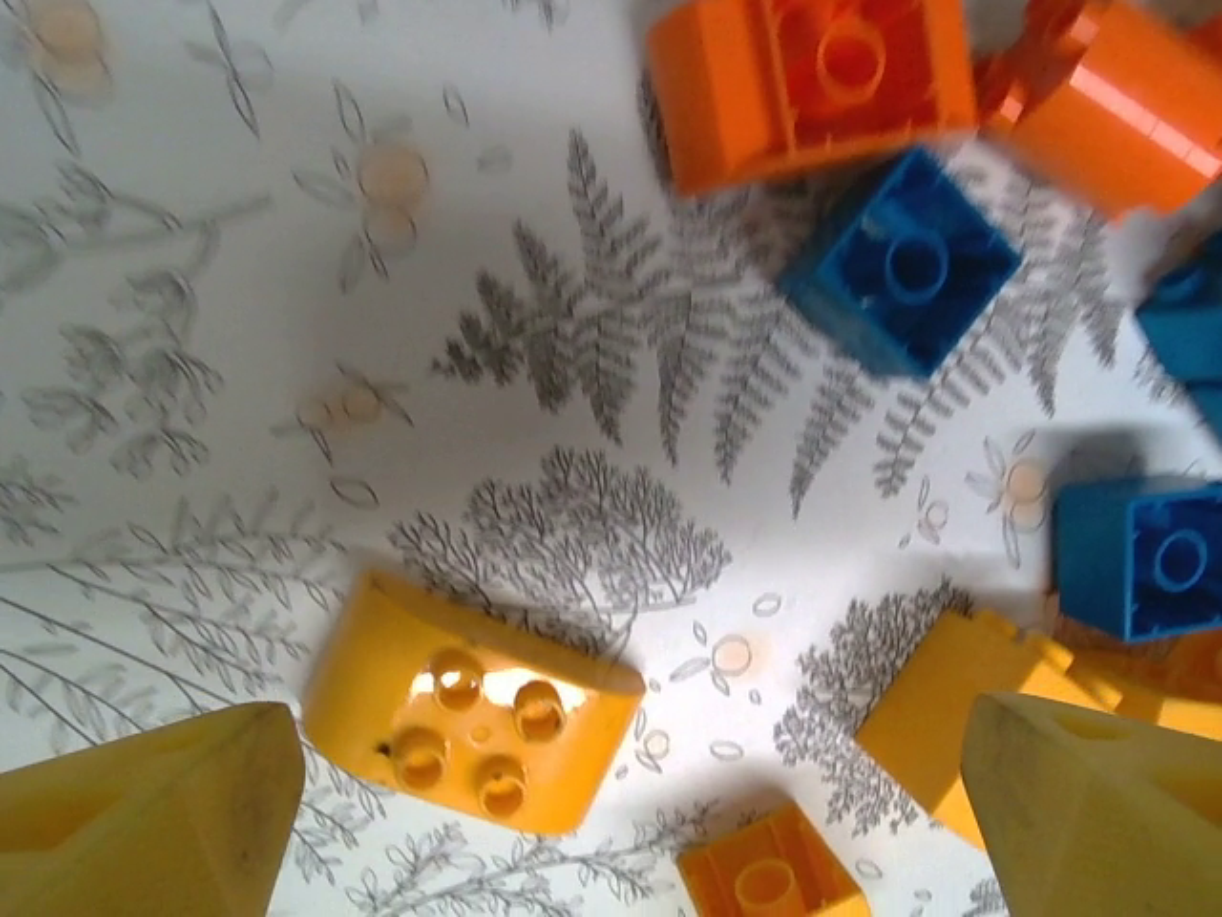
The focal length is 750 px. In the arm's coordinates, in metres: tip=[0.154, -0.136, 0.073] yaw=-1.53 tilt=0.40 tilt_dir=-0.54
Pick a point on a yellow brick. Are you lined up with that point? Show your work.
Yellow brick: pixel (480, 713)
Going straight down, the gripper lands at: (559, 588)
Error right in the picture ≈ -0.018 m
Error up in the picture ≈ -0.016 m
Picture right, in the arm's axes = (cos(yaw), sin(yaw)) = (cos(-1.53), sin(-1.53)) = (0.041, -0.999)
Picture up, in the arm's axes = (-sin(yaw), cos(yaw)) = (0.999, 0.041)
Move = error right · picture right + error up · picture up = -0.018 · (0.041, -0.999) + (-0.016) · (0.999, 0.041) = (-0.017, 0.017) m
New position = tip + move = (0.154, -0.136) + (-0.017, 0.017) = (0.137, -0.119) m
Distance to move = √((-0.017)² + 0.017²) = 0.024 m
Lined up (within 0.02 m)? 0.024 ≥ 0.02, so no
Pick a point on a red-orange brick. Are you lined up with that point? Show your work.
Red-orange brick: pixel (812, 79)
Going straight down, the gripper lands at: (559, 588)
Error right in the picture ≈ 0.046 m
Error up in the picture ≈ 0.098 m
Picture right, in the arm's axes = (cos(yaw), sin(yaw)) = (cos(-1.53), sin(-1.53)) = (0.041, -0.999)
Picture up, in the arm's axes = (-sin(yaw), cos(yaw)) = (0.999, 0.041)
Move = error right · picture right + error up · picture up = 0.046 · (0.041, -0.999) + 0.098 · (0.999, 0.041) = (0.100, -0.042) m
New position = tip + move = (0.154, -0.136) + (0.100, -0.042) = (0.254, -0.178) m
Distance to move = √(0.100² + (-0.042)²) = 0.108 m
Lined up (within 0.02 m)? 0.108 ≥ 0.02, so no
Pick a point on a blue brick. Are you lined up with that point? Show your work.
Blue brick: pixel (907, 258)
Going straight down, the gripper lands at: (559, 588)
Error right in the picture ≈ 0.067 m
Error up in the picture ≈ 0.066 m
Picture right, in the arm's axes = (cos(yaw), sin(yaw)) = (cos(-1.53), sin(-1.53)) = (0.041, -0.999)
Picture up, in the arm's axes = (-sin(yaw), cos(yaw)) = (0.999, 0.041)
Move = error right · picture right + error up · picture up = 0.067 · (0.041, -0.999) + 0.066 · (0.999, 0.041) = (0.069, -0.064) m
New position = tip + move = (0.154, -0.136) + (0.069, -0.064) = (0.223, -0.200) m
Distance to move = √(0.069² + (-0.064)²) = 0.094 m
Lined up (within 0.02 m)? 0.094 ≥ 0.02, so no
